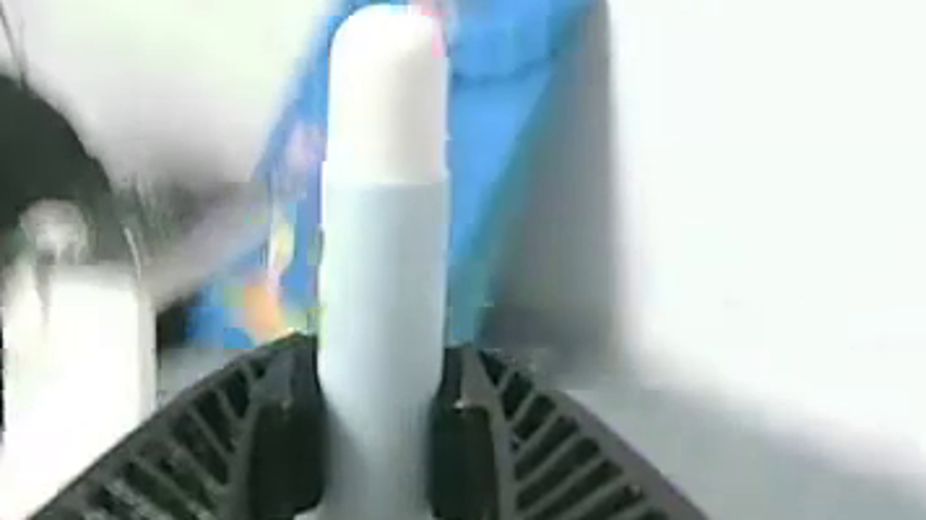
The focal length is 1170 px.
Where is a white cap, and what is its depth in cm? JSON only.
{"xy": [388, 68], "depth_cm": 11.5}
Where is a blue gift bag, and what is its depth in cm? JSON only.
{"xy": [511, 11], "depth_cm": 66.2}
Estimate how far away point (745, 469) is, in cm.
56.4
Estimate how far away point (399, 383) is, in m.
0.122
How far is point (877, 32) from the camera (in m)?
0.520
